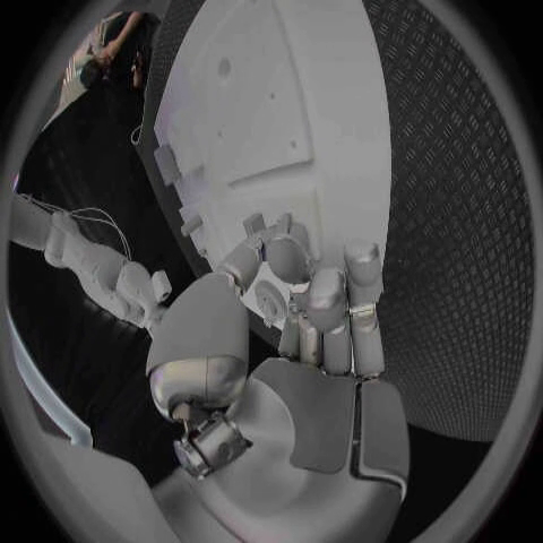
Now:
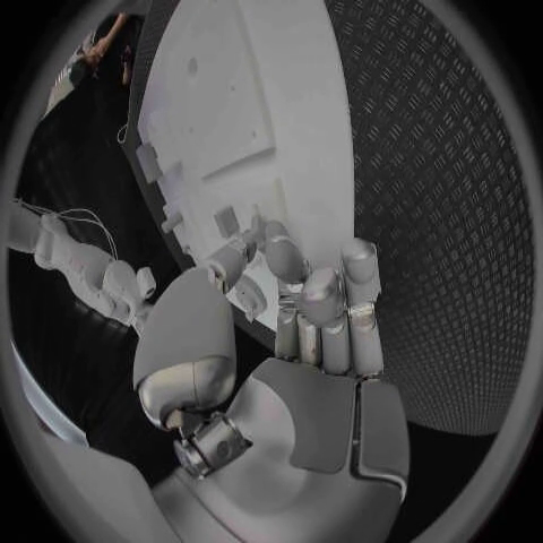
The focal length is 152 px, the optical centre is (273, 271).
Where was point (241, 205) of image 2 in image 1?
[272, 213]
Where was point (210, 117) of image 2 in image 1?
[243, 122]
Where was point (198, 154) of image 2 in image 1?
[226, 159]
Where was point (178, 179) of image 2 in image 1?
[198, 182]
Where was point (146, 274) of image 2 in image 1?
[162, 277]
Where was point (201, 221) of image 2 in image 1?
[223, 226]
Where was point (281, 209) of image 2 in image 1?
[317, 221]
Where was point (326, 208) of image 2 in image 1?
[361, 223]
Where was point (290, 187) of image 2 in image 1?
[326, 199]
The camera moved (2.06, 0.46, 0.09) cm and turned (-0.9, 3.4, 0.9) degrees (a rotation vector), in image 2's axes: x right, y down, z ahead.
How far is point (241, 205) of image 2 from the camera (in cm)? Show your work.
In image 1: (272, 213)
Lens distortion: too large to triangulate
Depth ≈ 13.2 cm
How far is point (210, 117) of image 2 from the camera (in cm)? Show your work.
In image 1: (243, 122)
Lens distortion: too large to triangulate
Depth ≈ 9.7 cm
